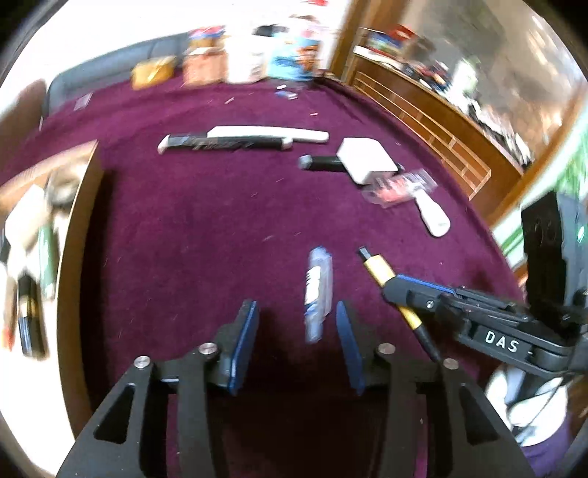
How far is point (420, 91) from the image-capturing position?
0.698 m

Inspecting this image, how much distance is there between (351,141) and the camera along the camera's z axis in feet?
0.743

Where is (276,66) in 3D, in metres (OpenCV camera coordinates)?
(-0.035, -0.363, 0.341)

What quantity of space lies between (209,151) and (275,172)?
8.2 centimetres

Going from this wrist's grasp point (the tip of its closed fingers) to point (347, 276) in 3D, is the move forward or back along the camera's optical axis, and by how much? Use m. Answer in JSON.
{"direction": "forward", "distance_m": 0.045}

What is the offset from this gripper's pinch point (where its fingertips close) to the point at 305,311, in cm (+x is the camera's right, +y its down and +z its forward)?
(0.8, 0.9, 2.1)

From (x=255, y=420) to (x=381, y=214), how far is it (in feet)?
0.722

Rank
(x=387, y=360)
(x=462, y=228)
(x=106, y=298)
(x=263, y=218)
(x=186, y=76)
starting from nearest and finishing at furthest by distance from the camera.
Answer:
(x=387, y=360)
(x=106, y=298)
(x=263, y=218)
(x=462, y=228)
(x=186, y=76)

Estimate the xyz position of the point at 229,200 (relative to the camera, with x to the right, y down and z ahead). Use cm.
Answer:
(-5.7, -4.2, 19.1)

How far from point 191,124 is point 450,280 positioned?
377 mm

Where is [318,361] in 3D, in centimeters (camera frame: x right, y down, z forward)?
(1.5, 7.4, 13.4)

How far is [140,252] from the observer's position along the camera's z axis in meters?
0.145

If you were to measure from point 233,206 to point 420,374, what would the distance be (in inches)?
7.08

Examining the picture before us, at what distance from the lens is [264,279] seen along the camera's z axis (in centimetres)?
15.9

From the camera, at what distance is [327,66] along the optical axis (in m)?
1.269

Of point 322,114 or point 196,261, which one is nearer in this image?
point 196,261

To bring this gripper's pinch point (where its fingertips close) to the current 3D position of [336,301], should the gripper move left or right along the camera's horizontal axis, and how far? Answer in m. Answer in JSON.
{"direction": "right", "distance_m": 0.031}

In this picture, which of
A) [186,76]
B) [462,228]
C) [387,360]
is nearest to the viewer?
[387,360]

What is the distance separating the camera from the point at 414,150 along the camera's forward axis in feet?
1.083

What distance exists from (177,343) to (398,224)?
9.09 inches

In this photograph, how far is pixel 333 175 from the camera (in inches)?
9.66

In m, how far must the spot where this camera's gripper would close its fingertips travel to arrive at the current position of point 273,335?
0.026

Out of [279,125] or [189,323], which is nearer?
[189,323]

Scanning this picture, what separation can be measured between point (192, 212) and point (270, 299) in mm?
98

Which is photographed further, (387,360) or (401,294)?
(401,294)

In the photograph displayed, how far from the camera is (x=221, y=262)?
15.8 cm

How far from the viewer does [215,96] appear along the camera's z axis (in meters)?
0.315
